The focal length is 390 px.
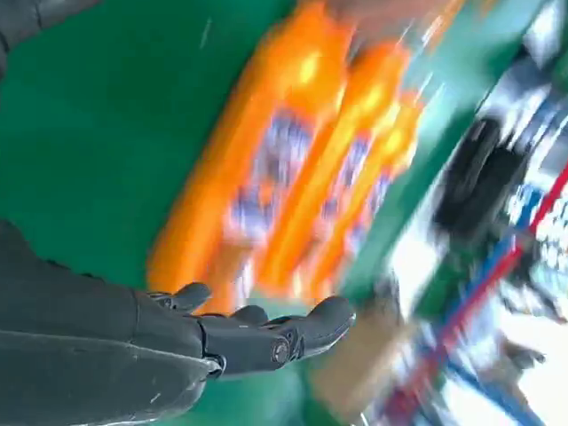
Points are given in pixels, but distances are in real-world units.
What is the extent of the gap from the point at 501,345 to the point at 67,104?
2422 mm

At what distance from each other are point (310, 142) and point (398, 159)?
6.70 inches

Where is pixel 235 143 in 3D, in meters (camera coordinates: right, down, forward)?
(-0.036, -0.052, 0.284)

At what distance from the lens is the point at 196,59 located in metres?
0.268

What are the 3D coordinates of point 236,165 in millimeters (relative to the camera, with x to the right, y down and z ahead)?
(-36, -36, 287)

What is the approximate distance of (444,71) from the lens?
1.844 feet

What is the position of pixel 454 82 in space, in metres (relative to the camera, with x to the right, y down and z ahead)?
(0.263, -0.201, 0.611)

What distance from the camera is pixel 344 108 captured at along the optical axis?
35.3cm

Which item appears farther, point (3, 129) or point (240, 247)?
point (240, 247)

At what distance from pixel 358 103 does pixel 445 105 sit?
1.115 feet

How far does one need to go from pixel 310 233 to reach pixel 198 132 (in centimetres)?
15.1

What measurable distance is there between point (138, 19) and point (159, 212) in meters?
0.145

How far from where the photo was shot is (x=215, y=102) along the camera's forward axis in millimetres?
298

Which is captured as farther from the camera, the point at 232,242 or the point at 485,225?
the point at 485,225

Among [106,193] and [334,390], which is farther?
[334,390]

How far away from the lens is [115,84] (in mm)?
234

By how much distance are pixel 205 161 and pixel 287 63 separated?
0.312ft

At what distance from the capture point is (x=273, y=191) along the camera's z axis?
310 millimetres

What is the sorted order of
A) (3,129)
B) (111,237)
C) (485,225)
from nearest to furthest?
(3,129) < (111,237) < (485,225)

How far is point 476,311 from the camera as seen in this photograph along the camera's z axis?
6.847 ft

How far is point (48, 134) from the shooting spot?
21.9 centimetres

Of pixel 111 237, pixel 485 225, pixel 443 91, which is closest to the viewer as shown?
pixel 111 237

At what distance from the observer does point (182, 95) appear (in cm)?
27.4
